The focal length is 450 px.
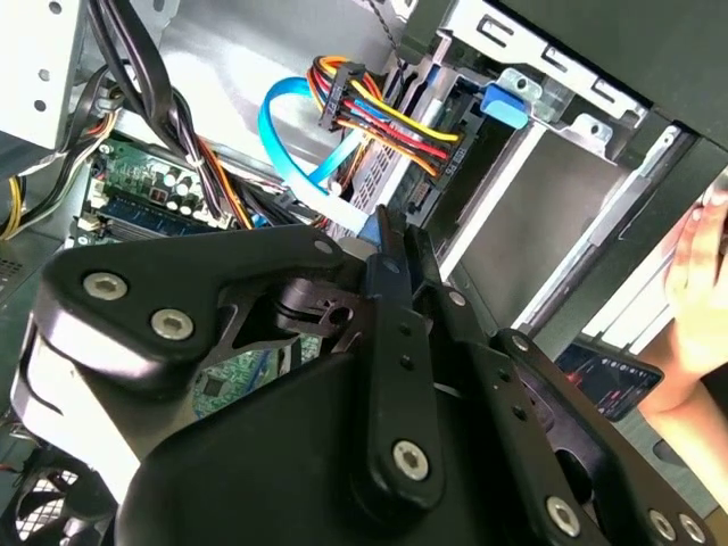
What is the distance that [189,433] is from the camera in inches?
2.43

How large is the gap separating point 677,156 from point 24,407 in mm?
205

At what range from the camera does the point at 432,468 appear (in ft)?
0.211

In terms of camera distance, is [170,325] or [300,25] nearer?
[170,325]

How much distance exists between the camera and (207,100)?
0.297m

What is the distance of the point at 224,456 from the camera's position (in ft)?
0.197

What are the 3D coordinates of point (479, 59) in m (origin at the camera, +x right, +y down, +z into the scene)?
(0.043, -0.077, 0.163)

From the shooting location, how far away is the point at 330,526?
0.058m

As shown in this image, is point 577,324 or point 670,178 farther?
point 577,324

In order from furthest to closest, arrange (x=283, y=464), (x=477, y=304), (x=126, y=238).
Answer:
(x=126, y=238), (x=477, y=304), (x=283, y=464)

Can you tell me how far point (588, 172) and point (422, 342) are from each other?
16.9cm

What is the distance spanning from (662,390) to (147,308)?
1.874 ft

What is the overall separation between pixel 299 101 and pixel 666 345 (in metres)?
0.431

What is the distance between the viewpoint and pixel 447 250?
0.638 ft

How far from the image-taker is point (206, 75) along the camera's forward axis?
0.289m

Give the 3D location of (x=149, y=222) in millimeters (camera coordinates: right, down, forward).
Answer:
(-141, -32, 296)

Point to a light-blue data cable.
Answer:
(270, 135)

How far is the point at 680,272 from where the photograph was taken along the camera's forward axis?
384 mm
